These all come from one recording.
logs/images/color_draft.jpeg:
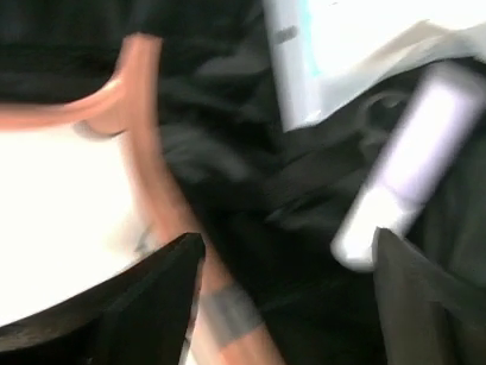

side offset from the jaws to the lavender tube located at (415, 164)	62 millimetres right
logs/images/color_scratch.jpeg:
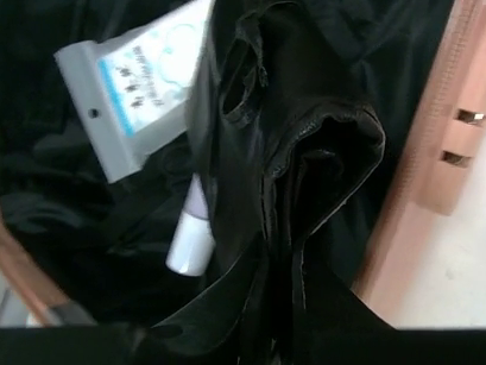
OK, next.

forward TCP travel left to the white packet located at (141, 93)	188 millimetres
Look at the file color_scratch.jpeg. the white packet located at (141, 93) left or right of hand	left
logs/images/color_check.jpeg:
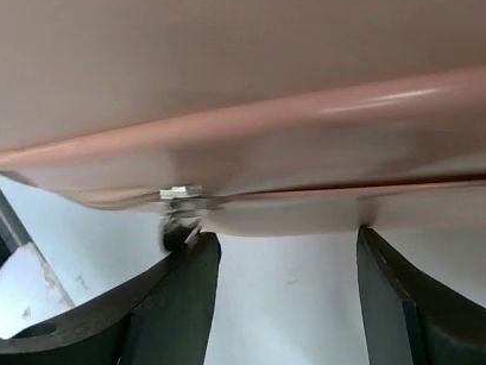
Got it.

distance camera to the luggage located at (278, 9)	65 millimetres
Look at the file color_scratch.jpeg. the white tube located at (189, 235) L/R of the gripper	left
